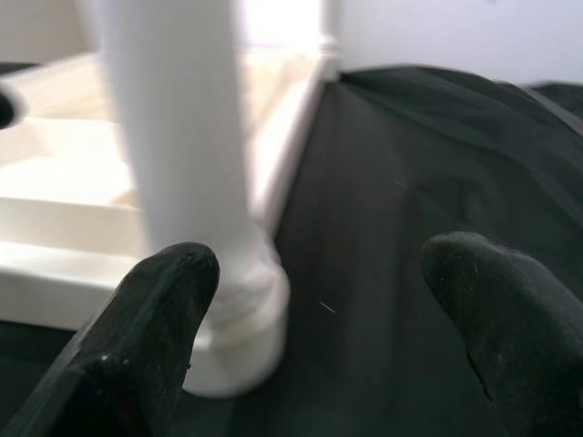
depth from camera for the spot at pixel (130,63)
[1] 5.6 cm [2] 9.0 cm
2

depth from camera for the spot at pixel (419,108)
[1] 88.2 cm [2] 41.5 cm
2

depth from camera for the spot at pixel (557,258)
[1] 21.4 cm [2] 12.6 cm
1

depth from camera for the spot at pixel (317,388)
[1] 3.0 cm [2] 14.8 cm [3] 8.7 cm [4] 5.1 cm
2

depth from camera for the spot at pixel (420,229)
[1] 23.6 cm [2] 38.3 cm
1

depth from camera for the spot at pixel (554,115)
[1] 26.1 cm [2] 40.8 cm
2

